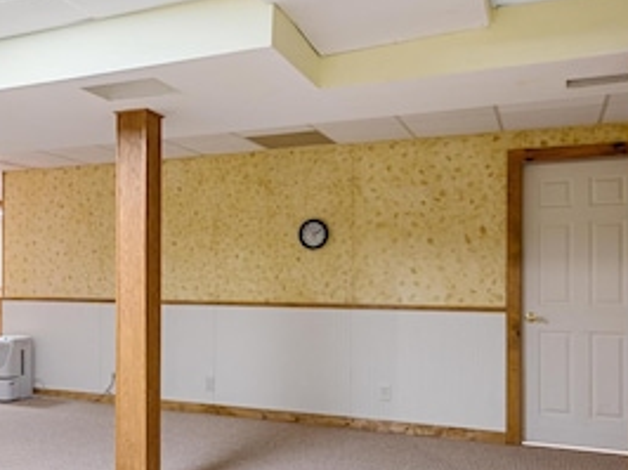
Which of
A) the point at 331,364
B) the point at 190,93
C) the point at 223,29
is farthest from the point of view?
the point at 331,364

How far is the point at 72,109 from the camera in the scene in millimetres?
3781

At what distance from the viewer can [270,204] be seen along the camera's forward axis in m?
6.30

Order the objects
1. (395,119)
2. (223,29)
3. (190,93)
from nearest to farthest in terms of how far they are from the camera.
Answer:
1. (223,29)
2. (190,93)
3. (395,119)

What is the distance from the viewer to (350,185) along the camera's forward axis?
6.05 meters

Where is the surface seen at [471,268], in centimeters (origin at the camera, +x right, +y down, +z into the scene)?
(114, 27, 567)

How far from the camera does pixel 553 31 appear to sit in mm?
3219

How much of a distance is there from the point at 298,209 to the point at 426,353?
5.22 ft

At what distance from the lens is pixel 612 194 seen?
5423 mm

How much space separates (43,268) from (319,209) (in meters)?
3.01

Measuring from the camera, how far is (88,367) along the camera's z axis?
22.2ft

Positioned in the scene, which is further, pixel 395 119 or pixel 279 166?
pixel 279 166

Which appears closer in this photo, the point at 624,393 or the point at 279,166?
the point at 624,393

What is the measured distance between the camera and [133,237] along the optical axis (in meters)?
3.66

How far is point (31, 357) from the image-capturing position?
22.2 ft

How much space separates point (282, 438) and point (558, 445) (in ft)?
6.47

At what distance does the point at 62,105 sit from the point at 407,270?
3122 millimetres

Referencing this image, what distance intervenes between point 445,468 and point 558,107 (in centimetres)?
236

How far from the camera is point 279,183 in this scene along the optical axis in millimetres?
6278

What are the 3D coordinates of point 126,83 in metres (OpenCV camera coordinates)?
(-0.91, -0.72, 3.40)

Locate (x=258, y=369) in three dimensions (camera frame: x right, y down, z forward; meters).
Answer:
(-0.51, 1.18, 6.20)

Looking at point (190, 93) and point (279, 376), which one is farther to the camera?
point (279, 376)

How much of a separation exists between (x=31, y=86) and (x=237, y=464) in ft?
8.80
